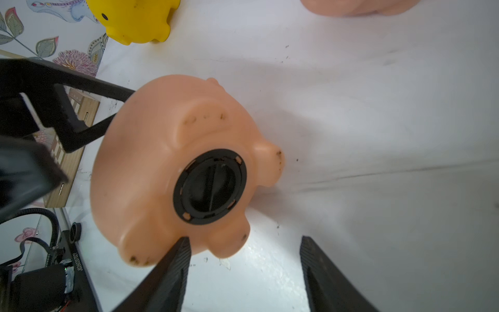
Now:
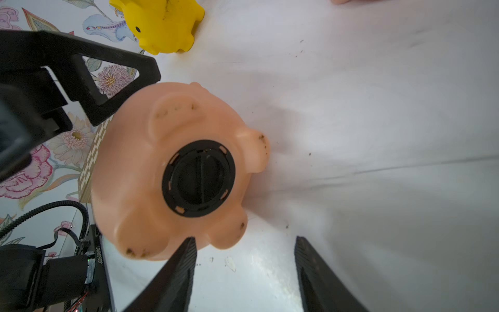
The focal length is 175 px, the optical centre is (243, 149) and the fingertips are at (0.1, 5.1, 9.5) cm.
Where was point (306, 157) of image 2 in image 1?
[294, 163]
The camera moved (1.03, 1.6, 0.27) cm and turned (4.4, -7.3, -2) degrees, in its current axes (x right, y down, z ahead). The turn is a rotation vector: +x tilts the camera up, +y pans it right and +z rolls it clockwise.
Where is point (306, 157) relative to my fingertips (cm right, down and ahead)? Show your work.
In image 1: (294, 163)
Lens distortion: small
Without the rotation = (294, 163) rotated by (-4.4, 7.3, 2) degrees = (319, 180)
Shift in y = 180 - 157 = 23 px
Pixels from centre = 180 - 149 = 31 px
Depth = (focal length * move down - pixels from centre * move ahead) / shift = (175 * 1.6 - 31 * 0.27) / 23 = (280 - 8.37) / 23 = 271.63 / 23 = 11.8 cm
Right of the camera = (x - centre x) * depth / focal length = (306 - 243) * 11.8 / 175 = 4.2 cm
Down from the camera = (y - centre y) * depth / focal length = (157 - 149) * 11.8 / 175 = 0.5 cm
Offset = (right, down, depth) - fingertips = (4.2, 0.5, 11.8) - (0.1, 5.1, 9.5) = (4.1, -4.6, 2.3) cm
Between the fingers? no
